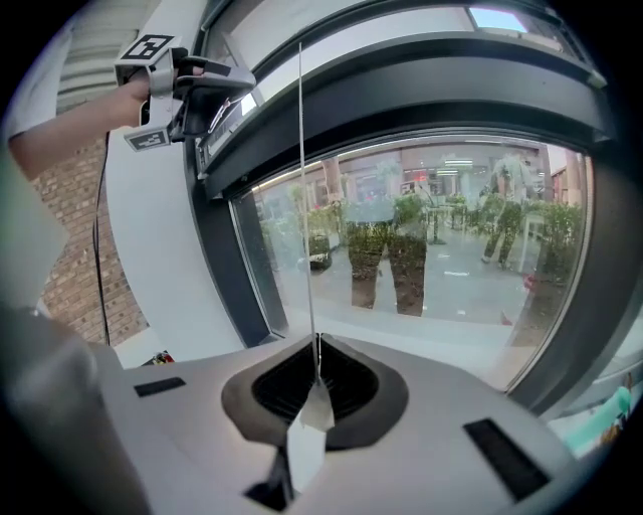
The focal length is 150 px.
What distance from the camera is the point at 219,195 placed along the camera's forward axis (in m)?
0.416

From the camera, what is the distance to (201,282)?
42.9cm

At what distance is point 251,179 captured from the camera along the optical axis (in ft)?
1.081

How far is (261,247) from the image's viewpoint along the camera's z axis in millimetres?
511

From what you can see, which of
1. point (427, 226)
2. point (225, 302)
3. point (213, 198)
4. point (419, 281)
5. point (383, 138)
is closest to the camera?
point (383, 138)

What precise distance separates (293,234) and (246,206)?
0.195 m

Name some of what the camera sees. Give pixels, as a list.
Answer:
- thin white pull cord [304, 200]

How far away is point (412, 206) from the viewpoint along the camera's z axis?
11.46 inches

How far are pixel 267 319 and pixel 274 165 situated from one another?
0.565 meters

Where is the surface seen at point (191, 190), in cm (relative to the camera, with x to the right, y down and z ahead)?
(-38.9, -20.8, 35.1)

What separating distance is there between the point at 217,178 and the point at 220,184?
23 millimetres

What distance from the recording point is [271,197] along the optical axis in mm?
420

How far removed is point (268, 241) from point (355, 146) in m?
0.391

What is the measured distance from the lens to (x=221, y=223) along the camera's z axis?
17.34 inches

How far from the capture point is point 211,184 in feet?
1.143

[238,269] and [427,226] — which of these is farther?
[238,269]

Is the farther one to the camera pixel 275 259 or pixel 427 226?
pixel 275 259

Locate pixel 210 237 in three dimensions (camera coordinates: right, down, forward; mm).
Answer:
(-352, -70, 420)
